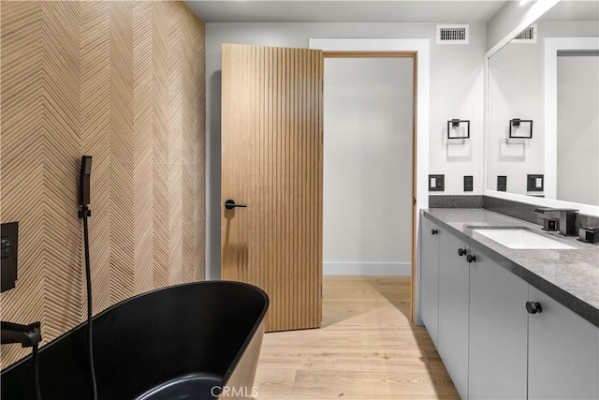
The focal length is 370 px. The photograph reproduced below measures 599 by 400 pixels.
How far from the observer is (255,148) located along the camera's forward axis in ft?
8.62

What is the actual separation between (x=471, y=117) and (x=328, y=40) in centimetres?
122

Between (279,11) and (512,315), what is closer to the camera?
(512,315)

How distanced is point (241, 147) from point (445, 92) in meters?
1.60

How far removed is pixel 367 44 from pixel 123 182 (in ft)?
6.58

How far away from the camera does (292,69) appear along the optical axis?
2.64m

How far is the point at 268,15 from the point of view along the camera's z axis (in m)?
2.69

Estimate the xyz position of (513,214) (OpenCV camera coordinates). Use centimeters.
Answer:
(135, 9, 232)

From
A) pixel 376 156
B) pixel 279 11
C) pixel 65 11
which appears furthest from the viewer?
pixel 376 156

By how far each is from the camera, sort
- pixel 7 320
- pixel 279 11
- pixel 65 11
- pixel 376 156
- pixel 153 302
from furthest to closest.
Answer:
pixel 376 156 > pixel 279 11 > pixel 153 302 > pixel 65 11 > pixel 7 320

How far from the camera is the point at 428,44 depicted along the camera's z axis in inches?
109

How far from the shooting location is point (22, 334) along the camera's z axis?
0.99 meters

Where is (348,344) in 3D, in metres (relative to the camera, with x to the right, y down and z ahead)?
(0.33, 0.97, 2.49)

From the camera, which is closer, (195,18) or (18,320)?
(18,320)

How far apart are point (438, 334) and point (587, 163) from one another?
1214mm

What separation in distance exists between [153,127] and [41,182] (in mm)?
859

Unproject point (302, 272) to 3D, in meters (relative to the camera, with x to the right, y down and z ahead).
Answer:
(0.02, 0.53, 2.73)

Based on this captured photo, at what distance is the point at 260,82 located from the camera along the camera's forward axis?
2.61 meters

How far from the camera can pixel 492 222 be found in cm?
212

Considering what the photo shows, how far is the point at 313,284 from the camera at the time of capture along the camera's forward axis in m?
2.75

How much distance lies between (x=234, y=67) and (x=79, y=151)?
4.71 ft

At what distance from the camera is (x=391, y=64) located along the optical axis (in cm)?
396

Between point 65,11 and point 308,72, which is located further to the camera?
point 308,72
